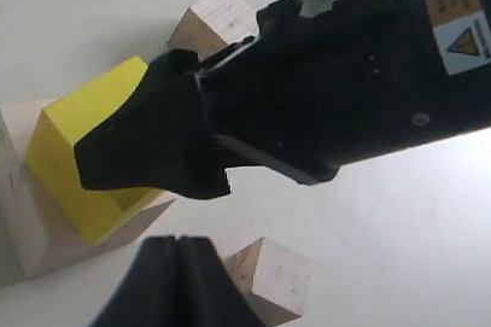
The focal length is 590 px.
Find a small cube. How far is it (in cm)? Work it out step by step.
Pixel: (270, 273)
Opposite edges: (252, 244), (301, 314)
Apparent size = sqrt((301 - 252)^2 + (314 - 244)^2) = 85 px
Real size ≈ 5.3 cm
Distance from the camera = focal length * real size / apparent size = 590 * 5.3 / 85 = 36.8 cm
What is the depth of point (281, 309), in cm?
38.1
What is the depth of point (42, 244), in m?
0.315
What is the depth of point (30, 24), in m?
0.458
